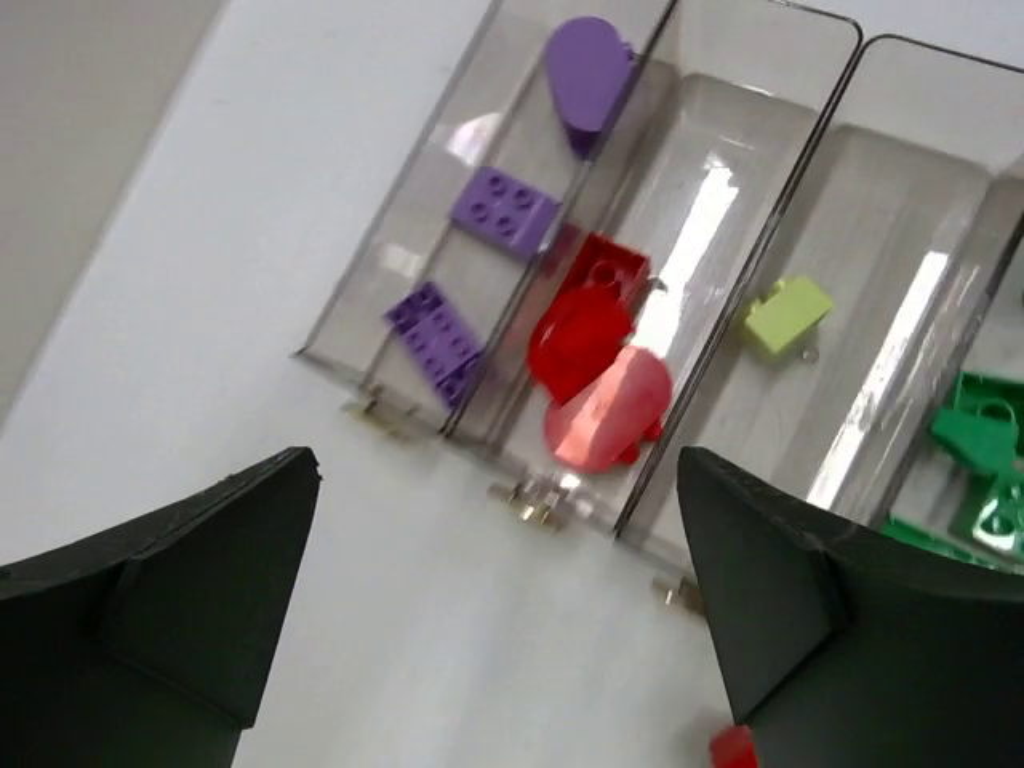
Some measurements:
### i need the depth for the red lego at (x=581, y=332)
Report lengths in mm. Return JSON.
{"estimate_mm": 282}

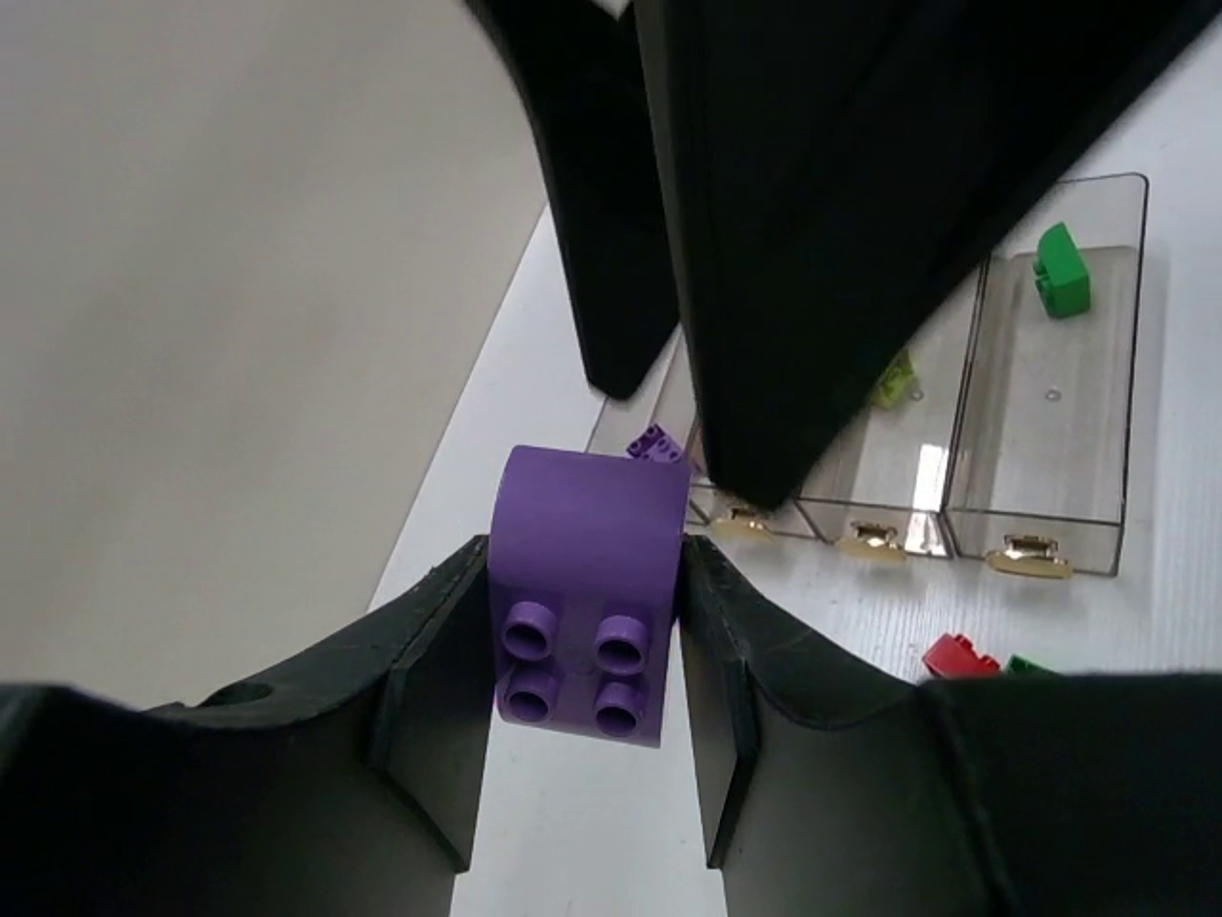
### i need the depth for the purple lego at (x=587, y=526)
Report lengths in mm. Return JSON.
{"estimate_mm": 121}

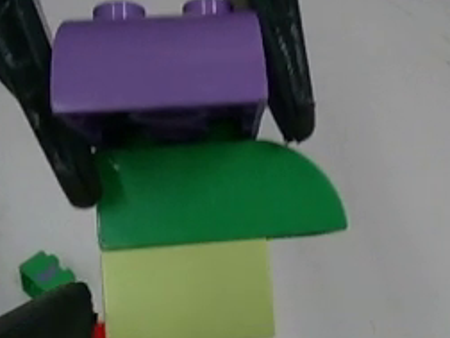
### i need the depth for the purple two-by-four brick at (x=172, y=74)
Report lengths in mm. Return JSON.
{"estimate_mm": 107}

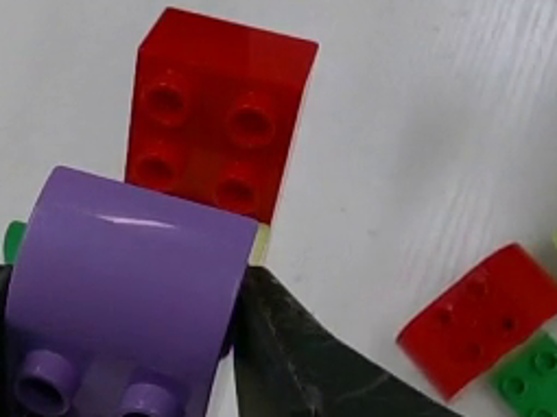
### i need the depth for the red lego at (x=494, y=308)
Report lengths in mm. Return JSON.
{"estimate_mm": 320}

